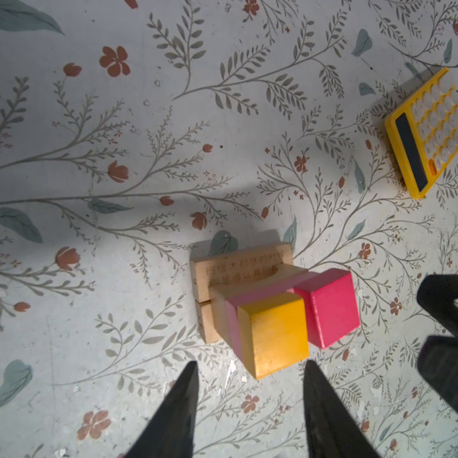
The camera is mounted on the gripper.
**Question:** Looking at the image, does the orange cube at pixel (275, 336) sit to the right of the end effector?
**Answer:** yes

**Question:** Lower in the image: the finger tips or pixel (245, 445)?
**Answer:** pixel (245, 445)

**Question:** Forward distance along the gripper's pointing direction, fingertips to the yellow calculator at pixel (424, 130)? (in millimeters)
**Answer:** 213

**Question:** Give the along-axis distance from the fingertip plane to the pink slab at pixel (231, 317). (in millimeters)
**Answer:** 38

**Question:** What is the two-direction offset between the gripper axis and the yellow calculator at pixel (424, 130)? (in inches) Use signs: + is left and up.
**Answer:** [-7, 2]

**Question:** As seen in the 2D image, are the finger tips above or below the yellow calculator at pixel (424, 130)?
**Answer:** below

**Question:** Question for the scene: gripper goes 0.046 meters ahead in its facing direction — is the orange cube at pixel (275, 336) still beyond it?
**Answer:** no

